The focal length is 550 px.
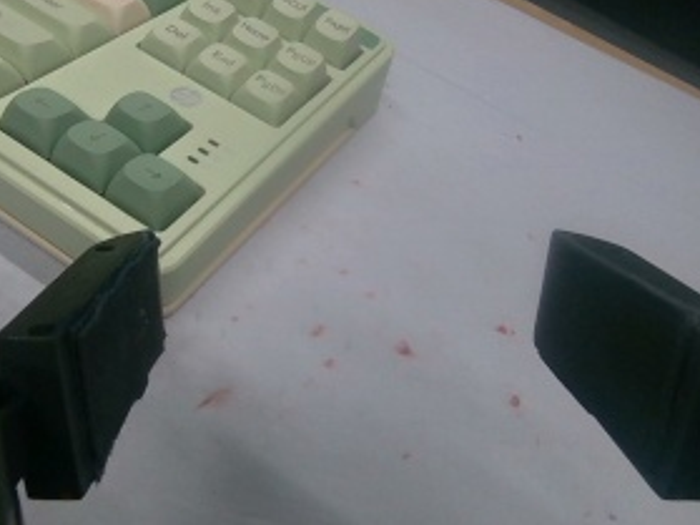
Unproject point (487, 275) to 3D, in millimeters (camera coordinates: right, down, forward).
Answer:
(50, 4, 205)

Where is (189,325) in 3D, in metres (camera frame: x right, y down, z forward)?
(-0.044, 0.017, 0.148)

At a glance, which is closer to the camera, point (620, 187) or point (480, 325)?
point (480, 325)

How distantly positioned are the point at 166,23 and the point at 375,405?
142mm

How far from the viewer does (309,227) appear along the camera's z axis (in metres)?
0.188

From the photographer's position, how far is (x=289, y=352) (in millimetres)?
154

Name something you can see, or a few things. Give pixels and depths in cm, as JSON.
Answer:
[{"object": "arrow keys", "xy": [101, 146], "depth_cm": 13.8}]

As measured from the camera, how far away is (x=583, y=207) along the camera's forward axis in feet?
0.843

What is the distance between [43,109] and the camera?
0.140 metres

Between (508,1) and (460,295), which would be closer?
(460,295)

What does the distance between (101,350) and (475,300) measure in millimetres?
143

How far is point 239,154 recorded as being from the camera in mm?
163

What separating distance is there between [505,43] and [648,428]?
318 mm

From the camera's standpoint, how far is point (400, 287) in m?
0.185

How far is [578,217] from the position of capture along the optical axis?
0.821 feet

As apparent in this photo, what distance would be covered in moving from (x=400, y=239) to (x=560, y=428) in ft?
0.260

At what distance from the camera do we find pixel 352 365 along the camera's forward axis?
0.522ft

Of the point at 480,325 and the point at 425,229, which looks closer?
the point at 480,325
